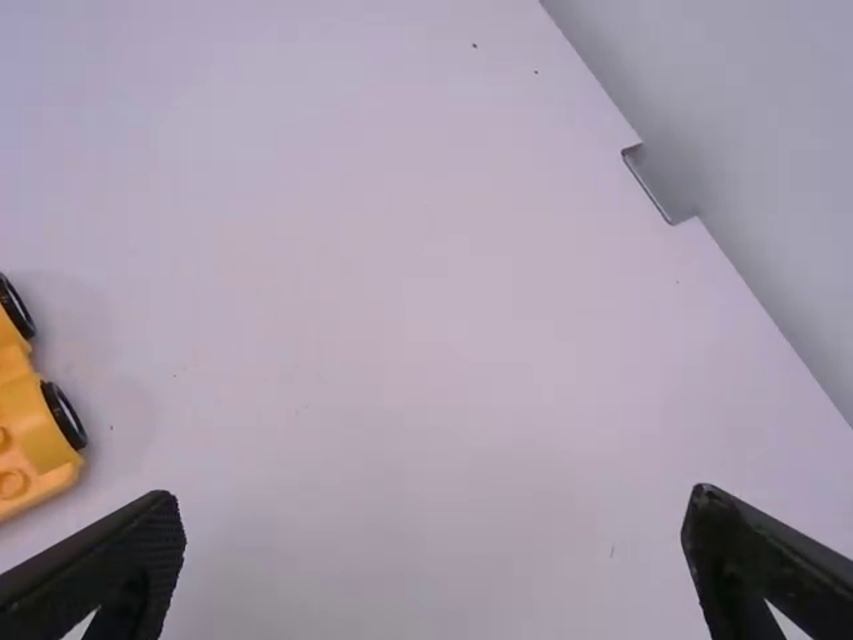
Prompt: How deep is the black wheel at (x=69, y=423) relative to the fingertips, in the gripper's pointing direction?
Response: 78 millimeters.

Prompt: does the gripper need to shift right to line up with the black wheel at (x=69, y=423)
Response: No.

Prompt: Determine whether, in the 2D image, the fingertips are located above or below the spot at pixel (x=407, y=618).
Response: Above.

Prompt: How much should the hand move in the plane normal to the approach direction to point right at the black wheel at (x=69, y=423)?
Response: Left 127 millimeters, then down 38 millimeters.

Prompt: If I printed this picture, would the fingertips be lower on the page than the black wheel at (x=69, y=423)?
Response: Yes.

